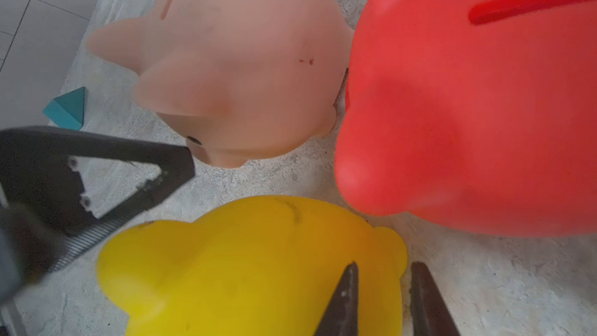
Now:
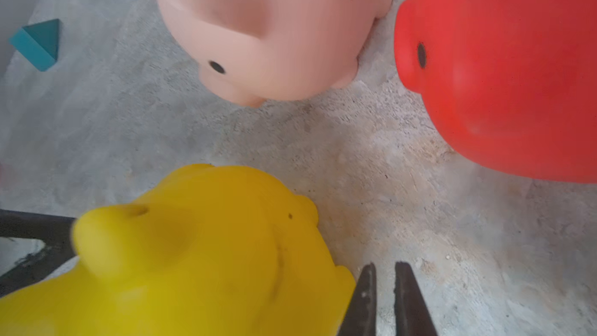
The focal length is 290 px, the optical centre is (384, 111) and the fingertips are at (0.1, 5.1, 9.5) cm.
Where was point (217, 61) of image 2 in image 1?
[192, 136]
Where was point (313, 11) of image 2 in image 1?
[272, 82]
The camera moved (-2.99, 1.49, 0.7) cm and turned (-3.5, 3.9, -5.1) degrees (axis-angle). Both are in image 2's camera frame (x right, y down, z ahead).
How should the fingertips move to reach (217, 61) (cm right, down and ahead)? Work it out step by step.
In image 1: (192, 136)
Lens distortion: small
Corrected for the turn = (192, 136) rotated by (3.5, -3.9, 5.1) degrees = (162, 100)
Parallax in x = 162 − 217 = -55 px
Pixels from centre = 162 − 384 = -222 px
Depth = (focal length × move right − pixels from centre × move ahead) / parallax = (290 × (-2.99) − (-222) × 0.7) / (-55) = (-867.1 − (-155.4)) / (-55) = -711.7 / (-55) = 12.9 cm
Right of the camera = (x − centre x) × depth / focal length = (217 − 384) × 12.9 / 290 = -7.4 cm
Down from the camera = (y − centre y) × depth / focal length = (61 − 111) × 12.9 / 290 = -2.2 cm
From the fingertips = (right, down, depth) − fingertips = (-7.4, -2.2, 12.9) − (0.1, 5.1, 9.5) = (-7.5, -7.3, 3.4) cm
Would closing now pinch that exact spot? no
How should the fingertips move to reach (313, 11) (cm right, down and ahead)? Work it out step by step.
In image 1: (272, 82)
Lens distortion: small
Corrected for the turn = (272, 82) rotated by (3.5, -3.9, 5.1) degrees = (252, 52)
Parallax in x = 252 − 313 = -61 px
Pixels from centre = 252 − 384 = -132 px
Depth = (focal length × move right − pixels from centre × move ahead) / parallax = (290 × (-2.99) − (-132) × 0.7) / (-61) = (-867.1 − (-92.4)) / (-61) = -774.7 / (-61) = 12.7 cm
Right of the camera ≈ -3.1 cm
Down from the camera ≈ -4.1 cm
From the fingertips = (right, down, depth) − fingertips = (-3.1, -4.1, 12.7) − (0.1, 5.1, 9.5) = (-3.2, -9.2, 3.2) cm
Would closing now pinch that exact spot? no
